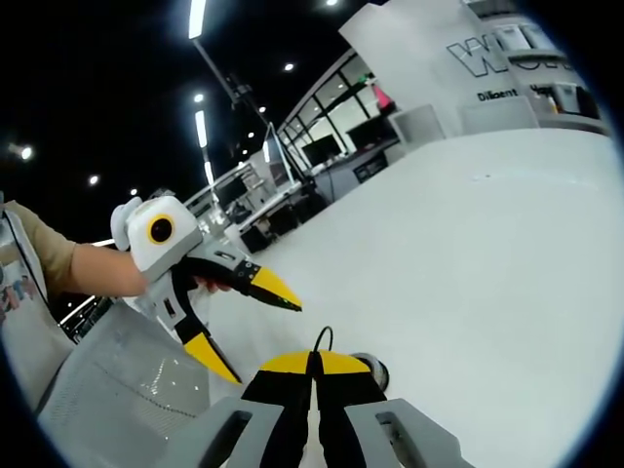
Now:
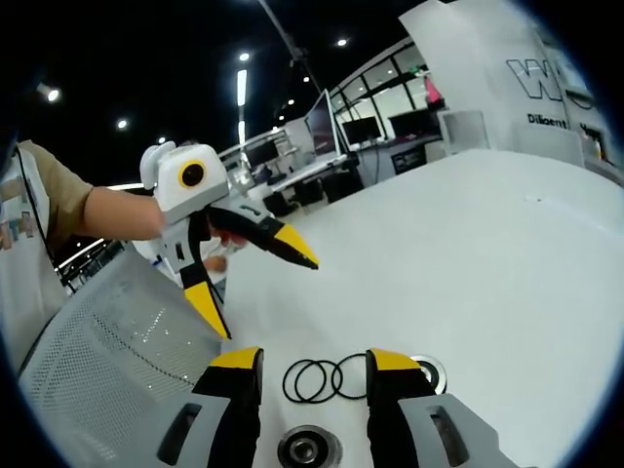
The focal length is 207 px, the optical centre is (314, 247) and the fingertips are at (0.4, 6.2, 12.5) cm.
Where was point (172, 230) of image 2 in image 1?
[156, 287]
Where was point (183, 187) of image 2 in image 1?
[155, 244]
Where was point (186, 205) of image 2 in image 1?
[163, 261]
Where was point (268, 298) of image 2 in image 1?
[261, 331]
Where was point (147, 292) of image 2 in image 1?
[144, 345]
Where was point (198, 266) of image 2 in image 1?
[191, 318]
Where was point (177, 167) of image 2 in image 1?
[145, 225]
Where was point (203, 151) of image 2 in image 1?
[167, 204]
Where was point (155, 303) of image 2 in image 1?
[154, 354]
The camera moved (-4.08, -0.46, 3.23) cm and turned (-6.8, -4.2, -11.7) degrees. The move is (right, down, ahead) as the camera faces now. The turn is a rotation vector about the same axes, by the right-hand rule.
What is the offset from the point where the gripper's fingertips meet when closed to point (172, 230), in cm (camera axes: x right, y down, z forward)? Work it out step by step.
Match in image 1: (156, 287)
Lens distortion: too large to triangulate
Estimated depth ~ 15.9 cm
Right of the camera ~ -13.3 cm
Down from the camera ~ -1.6 cm
From the fingertips = (right, down, depth) - fingertips = (-13.3, -1.6, 15.9) - (0.4, 6.2, 12.5) = (-13.7, -7.8, 3.4) cm
Between the fingers? no
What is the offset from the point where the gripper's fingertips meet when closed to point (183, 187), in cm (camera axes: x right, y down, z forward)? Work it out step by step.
Match in image 1: (155, 244)
Lens distortion: too large to triangulate
Estimated depth ~ 14.9 cm
Right of the camera ~ -11.4 cm
Down from the camera ~ -5.2 cm
From the fingertips = (right, down, depth) - fingertips = (-11.4, -5.2, 14.9) - (0.4, 6.2, 12.5) = (-11.8, -11.4, 2.4) cm
Between the fingers? no
